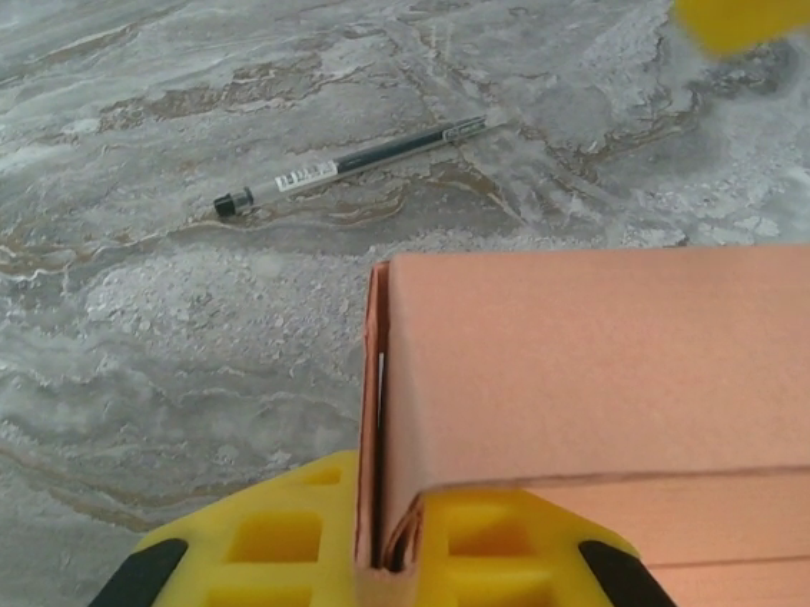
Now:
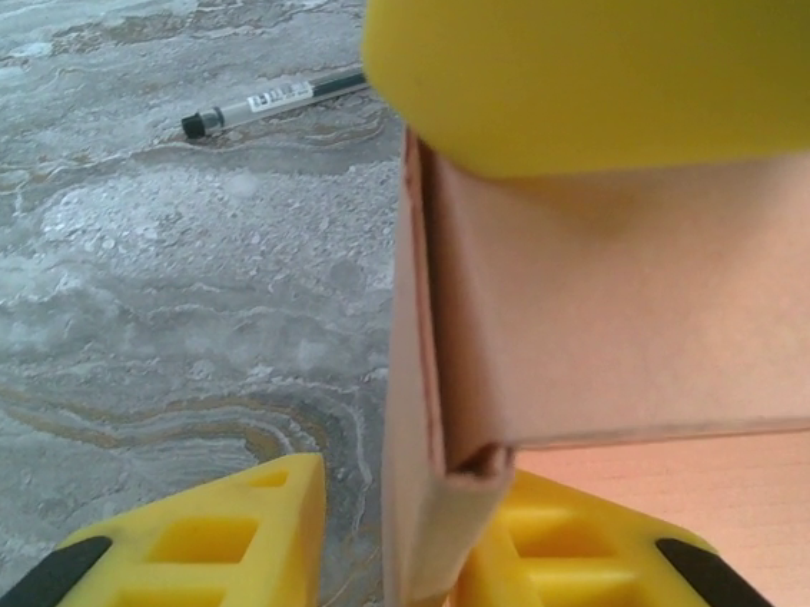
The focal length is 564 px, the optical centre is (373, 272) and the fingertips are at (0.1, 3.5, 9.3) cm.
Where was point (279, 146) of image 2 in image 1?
[304, 225]
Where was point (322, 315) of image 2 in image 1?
[339, 402]
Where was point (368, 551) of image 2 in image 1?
out of view
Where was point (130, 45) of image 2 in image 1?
[170, 120]
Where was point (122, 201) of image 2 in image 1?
[158, 281]
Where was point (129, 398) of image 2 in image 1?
[159, 482]
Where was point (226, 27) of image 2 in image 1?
[259, 100]
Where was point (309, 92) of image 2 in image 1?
[334, 170]
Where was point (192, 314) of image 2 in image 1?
[218, 398]
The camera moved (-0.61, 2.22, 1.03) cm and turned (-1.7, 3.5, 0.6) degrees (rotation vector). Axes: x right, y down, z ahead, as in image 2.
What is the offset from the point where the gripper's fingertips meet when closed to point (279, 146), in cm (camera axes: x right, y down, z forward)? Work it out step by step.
Same point in image 1: (304, 225)
Lens distortion: small
Corrected for the turn = (304, 225) rotated by (1.7, -3.5, -0.6) degrees = (268, 208)
Disparity in y = 208 - 146 = 62 px
Pixels from centre = 208 - 272 = -64 px
Depth = (focal length * move down - pixels from centre * move ahead) / disparity = (564 * 2.22 - (-64) * 1.03) / 62 = (1252.08 - (-65.92)) / 62 = 1318 / 62 = 21.3 cm
Right of the camera = (x - centre x) * depth / focal length = (279 - 373) * 21.3 / 564 = -3.6 cm
Down from the camera = (y - centre y) * depth / focal length = (146 - 272) * 21.3 / 564 = -4.8 cm
From the fingertips = (right, down, depth) - fingertips = (-3.6, -4.8, 21.3) - (0.1, 3.5, 9.3) = (-3.7, -8.3, 12.0) cm
Between the fingers? no
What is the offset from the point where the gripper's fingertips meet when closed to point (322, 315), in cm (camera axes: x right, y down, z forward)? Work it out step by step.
Same point in image 1: (339, 402)
Lens distortion: small
Corrected for the turn = (339, 402) rotated by (1.7, -3.5, -0.6) degrees = (306, 386)
Disparity in y = 386 - 315 = 71 px
Pixels from centre = 386 - 272 = 114 px
Depth = (focal length * move down - pixels from centre * move ahead) / disparity = (564 * 2.22 - 114 * 1.03) / 71 = (1252.08 - 117.42) / 71 = 1134.66 / 71 = 16.0 cm
Right of the camera = (x - centre x) * depth / focal length = (322 - 373) * 16.0 / 564 = -1.4 cm
Down from the camera = (y - centre y) * depth / focal length = (315 - 272) * 16.0 / 564 = 1.2 cm
From the fingertips = (right, down, depth) - fingertips = (-1.4, 1.2, 16.0) - (0.1, 3.5, 9.3) = (-1.5, -2.3, 6.7) cm
Between the fingers? no
